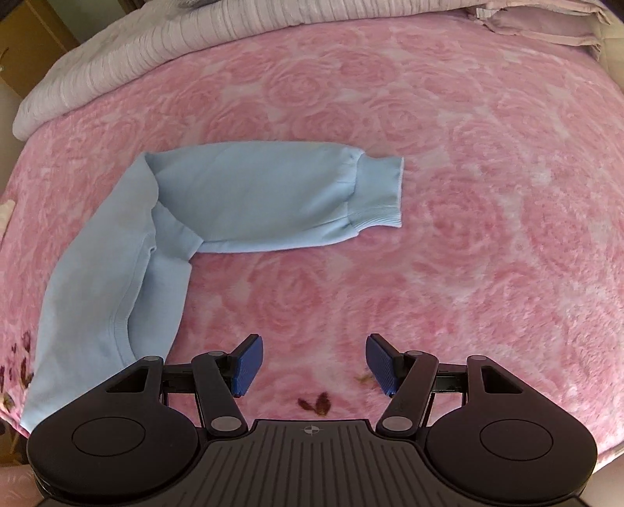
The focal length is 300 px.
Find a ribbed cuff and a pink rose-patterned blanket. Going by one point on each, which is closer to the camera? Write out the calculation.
Ribbed cuff: pixel (373, 203), depth: about 28.6 cm
Pink rose-patterned blanket: pixel (503, 263), depth: about 25.2 cm
Depths: 25.2 < 28.6
Closer to the camera: pink rose-patterned blanket
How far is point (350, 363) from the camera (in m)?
0.25
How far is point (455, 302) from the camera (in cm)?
25.1
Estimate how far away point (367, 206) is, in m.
0.28
